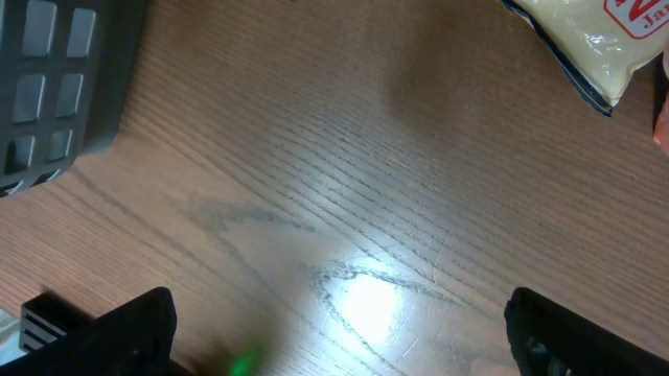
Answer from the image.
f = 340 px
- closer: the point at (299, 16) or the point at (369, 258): The point at (299, 16)
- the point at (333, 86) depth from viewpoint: 20.4 centimeters
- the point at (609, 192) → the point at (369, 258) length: 14.3 centimeters
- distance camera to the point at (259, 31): 20.5 centimeters
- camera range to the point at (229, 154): 23.6 centimeters
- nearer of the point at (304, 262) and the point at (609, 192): The point at (609, 192)
